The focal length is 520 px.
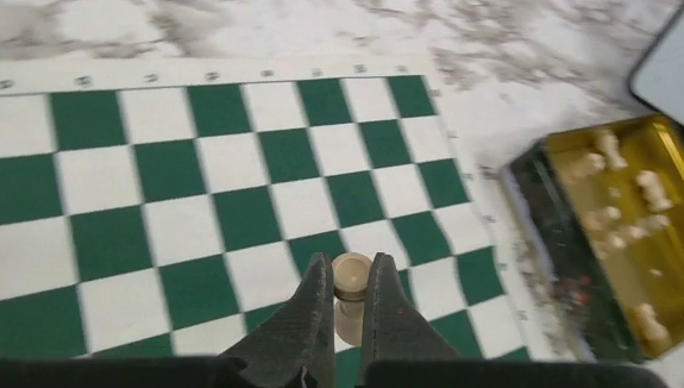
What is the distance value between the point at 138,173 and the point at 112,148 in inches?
0.80

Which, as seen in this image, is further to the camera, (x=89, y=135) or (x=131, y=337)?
(x=89, y=135)

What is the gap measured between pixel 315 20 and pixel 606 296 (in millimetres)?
288

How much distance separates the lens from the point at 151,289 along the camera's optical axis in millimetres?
278

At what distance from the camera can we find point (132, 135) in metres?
0.31

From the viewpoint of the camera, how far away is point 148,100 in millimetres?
320

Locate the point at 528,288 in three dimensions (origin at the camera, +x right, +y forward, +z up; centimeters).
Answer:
(13.8, 37.0, -7.0)

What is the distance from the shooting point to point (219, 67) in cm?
34.8

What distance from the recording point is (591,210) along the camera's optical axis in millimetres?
424

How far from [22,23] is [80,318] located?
177 mm

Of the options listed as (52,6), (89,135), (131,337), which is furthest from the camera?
(52,6)

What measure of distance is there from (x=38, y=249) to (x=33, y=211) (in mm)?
21

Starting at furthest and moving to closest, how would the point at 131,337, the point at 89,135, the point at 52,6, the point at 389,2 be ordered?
1. the point at 389,2
2. the point at 52,6
3. the point at 89,135
4. the point at 131,337

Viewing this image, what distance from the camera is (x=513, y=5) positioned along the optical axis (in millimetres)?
499

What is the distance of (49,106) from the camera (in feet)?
0.98

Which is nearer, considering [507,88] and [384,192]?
[384,192]

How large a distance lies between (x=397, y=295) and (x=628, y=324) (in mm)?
281

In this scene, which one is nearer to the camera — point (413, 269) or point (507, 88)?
point (413, 269)

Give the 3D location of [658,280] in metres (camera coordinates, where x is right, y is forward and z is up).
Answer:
(0.274, 0.422, -0.075)

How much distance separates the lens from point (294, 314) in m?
0.10

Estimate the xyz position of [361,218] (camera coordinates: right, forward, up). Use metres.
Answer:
(0.013, 0.340, -0.016)

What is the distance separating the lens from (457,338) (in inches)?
13.07

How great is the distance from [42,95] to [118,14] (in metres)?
0.07
